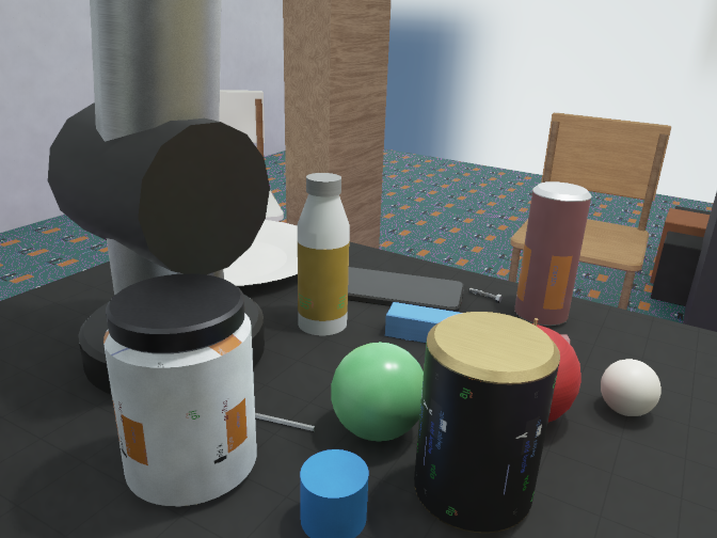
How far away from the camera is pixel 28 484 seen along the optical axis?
1.215 ft

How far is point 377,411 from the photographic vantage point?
14.85 inches

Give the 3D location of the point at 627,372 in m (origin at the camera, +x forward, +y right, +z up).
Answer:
(0.428, 0.199, -0.076)

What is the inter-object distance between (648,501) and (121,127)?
41.7 cm

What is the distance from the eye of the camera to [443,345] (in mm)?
319

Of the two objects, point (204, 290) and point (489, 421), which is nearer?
point (489, 421)

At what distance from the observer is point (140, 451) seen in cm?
33.6

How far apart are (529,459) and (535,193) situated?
0.285m

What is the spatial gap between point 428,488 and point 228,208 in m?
0.234

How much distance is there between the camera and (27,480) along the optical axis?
14.67 inches

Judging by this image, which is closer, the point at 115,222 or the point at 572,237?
the point at 115,222

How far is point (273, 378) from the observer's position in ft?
1.574

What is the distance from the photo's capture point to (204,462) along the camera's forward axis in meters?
0.340

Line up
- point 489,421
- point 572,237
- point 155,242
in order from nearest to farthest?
point 489,421 < point 155,242 < point 572,237

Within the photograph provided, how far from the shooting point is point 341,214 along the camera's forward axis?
1.686 ft

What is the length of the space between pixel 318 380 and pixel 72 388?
0.611 ft

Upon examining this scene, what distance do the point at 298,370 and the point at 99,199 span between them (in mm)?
199

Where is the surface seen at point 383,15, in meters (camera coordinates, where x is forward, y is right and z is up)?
(2.450, 0.105, 1.050)

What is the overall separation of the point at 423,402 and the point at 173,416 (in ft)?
0.451

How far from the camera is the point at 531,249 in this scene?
55.0 cm

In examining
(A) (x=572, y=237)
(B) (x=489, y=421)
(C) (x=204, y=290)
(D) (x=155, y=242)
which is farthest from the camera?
(A) (x=572, y=237)

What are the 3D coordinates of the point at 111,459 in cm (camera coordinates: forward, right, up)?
(39.1, -15.9, -12.3)
